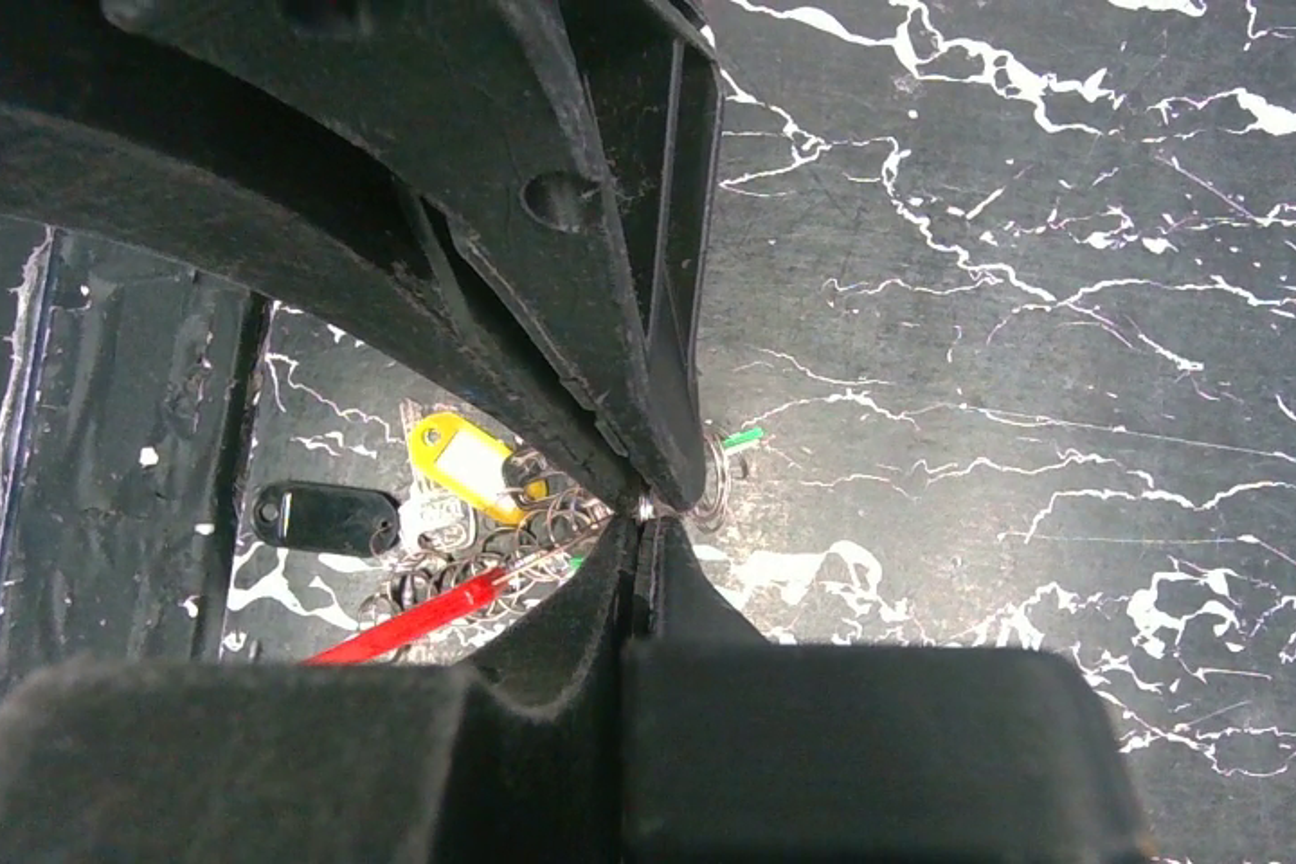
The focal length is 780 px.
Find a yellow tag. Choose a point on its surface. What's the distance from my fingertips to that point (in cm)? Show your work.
Where the fingertips would meet: at (642, 532), depth ≈ 14.9 cm
Yellow tag: at (456, 454), depth ≈ 25.7 cm
Forward = object depth - fingertip depth = 25.7 - 14.9 = 10.8 cm
Right of the fingertips ≈ -6.7 cm
Down from the fingertips ≈ -1.3 cm
Total distance = √(forward² + right² + down²) = √(10.8² + (-6.7)² + (-1.3)²) = 12.8 cm
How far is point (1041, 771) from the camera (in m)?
0.031
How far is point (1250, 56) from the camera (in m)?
0.289
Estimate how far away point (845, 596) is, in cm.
26.9
